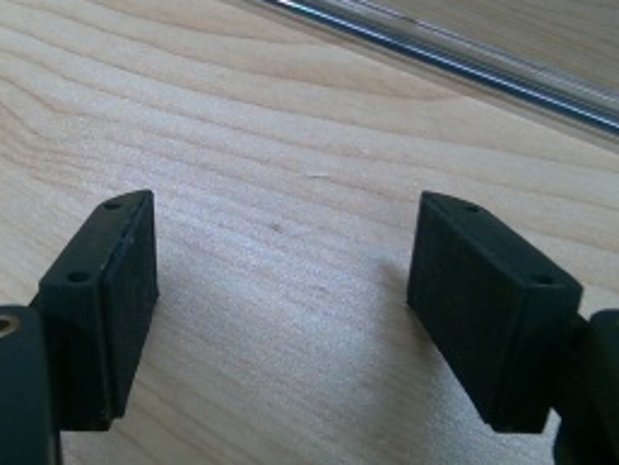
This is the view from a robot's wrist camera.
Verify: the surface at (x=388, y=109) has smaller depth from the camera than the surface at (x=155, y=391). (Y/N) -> N
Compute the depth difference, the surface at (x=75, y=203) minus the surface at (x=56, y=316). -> 5.3cm
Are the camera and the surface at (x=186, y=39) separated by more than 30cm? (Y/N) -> N
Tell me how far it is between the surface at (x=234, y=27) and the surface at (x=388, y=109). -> 4.9cm
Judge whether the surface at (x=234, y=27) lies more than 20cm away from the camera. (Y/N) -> N
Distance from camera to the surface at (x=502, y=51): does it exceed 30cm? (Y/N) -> N
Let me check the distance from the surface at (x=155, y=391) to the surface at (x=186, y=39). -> 9.3cm
